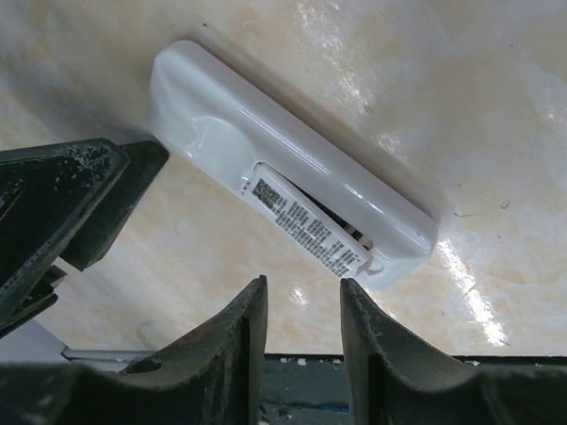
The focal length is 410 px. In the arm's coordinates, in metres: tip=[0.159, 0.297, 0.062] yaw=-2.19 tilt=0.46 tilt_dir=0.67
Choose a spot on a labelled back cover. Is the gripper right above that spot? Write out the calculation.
Labelled back cover: at (306, 226)
Where the gripper would land: (329, 245)
Gap right in the image ≈ -0.010 m
Gap up in the image ≈ 0.005 m
Image right, in the arm's axes = (cos(yaw), sin(yaw)) = (cos(-2.19), sin(-2.19)) = (-0.580, -0.814)
Image up, in the arm's axes = (-sin(yaw), cos(yaw)) = (0.814, -0.580)
Move = gap right · image right + gap up · image up = -0.010 · (-0.580, -0.814) + 0.005 · (0.814, -0.580) = (0.010, 0.005) m
Goal = tip + move = (0.159, 0.297) + (0.010, 0.005) = (0.169, 0.302) m
Length of the move = √(0.010² + 0.005²) = 0.011 m
Lined up (within 0.02 m)? 0.011 < 0.02, so yes
